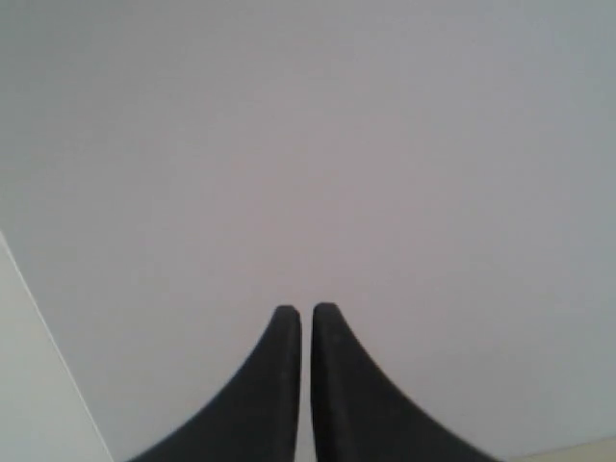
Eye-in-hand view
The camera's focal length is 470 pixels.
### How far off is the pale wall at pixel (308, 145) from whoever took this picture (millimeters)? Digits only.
605

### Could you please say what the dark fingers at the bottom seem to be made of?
They look as though they may be made of dark plastic or rubber, though it's hard to be certain.

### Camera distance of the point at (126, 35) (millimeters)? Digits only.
563

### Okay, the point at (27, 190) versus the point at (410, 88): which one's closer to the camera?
point at (410, 88)

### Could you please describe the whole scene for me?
A plain, pale grey surface fills most of the view, with a lighter strip along the lower left edge and a small beige area at the lower right. Two dark, pointed gripper fingers rise from the bottom of the photo, with a narrow gap between them. No other distinct objects are plain to see.

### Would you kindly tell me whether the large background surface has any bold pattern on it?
No, it looks smooth and plain, with only soft, faint shading.

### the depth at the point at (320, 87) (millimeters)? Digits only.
573

